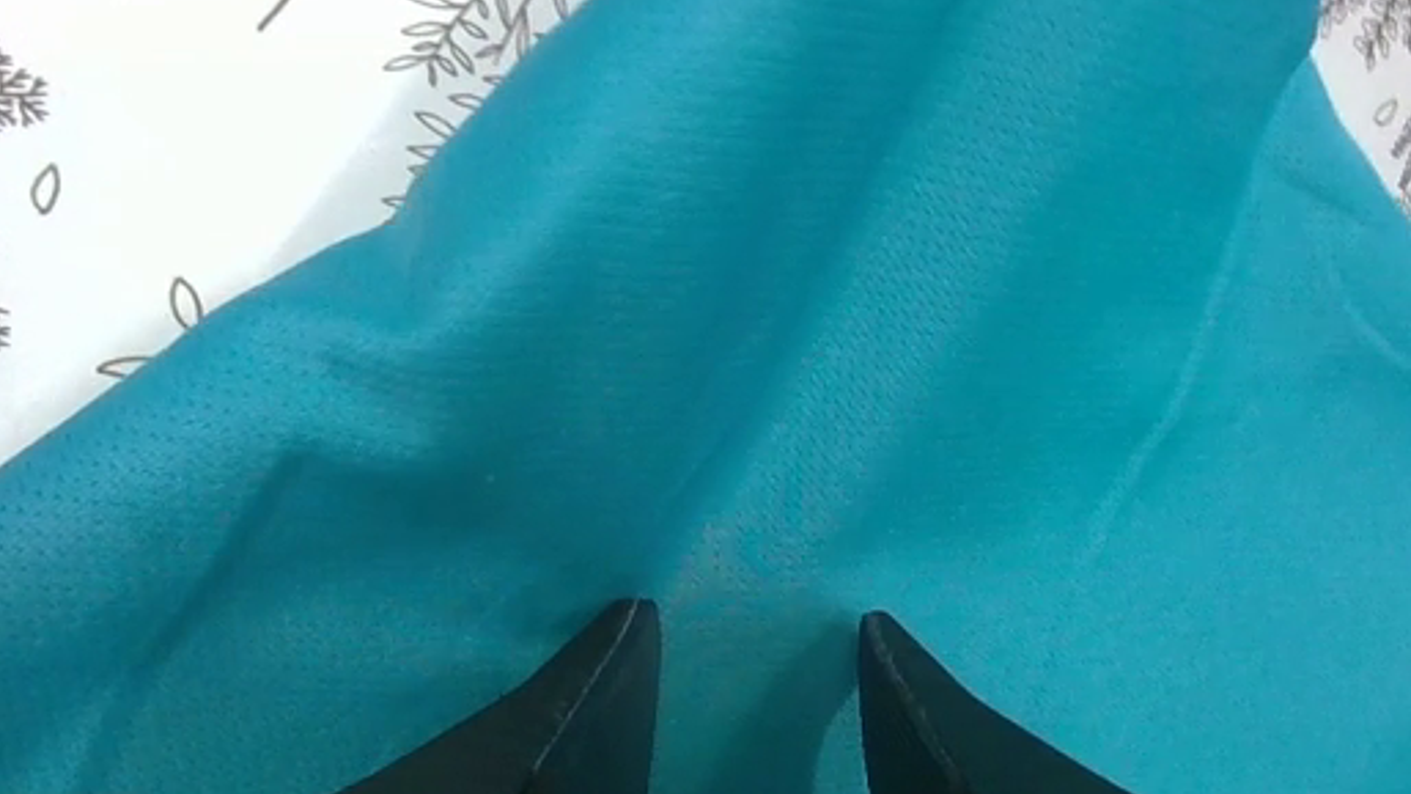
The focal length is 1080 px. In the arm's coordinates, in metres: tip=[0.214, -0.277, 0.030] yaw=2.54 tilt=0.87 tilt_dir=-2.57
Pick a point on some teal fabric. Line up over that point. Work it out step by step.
Teal fabric: pixel (929, 256)
Spot straight below the gripper: (747, 629)
Offset right in the picture ≈ 0.019 m
Offset up in the picture ≈ 0.050 m
Picture right, in the arm's axes = (cos(yaw), sin(yaw)) = (cos(2.54), sin(2.54)) = (-0.824, 0.566)
Picture up, in the arm's axes = (-sin(yaw), cos(yaw)) = (-0.566, -0.824)
Move = offset right * picture right + offset up * picture up = 0.019 * (-0.824, 0.566) + 0.050 * (-0.566, -0.824) = (-0.044, -0.030) m
New position = tip + move = (0.214, -0.277) + (-0.044, -0.030) = (0.170, -0.307) m
Length of the move = sqrt((-0.044)^2 + (-0.030)^2) = 0.053 m
Lined up already (within 0.02 m)? 0.053 >= 0.02, so no
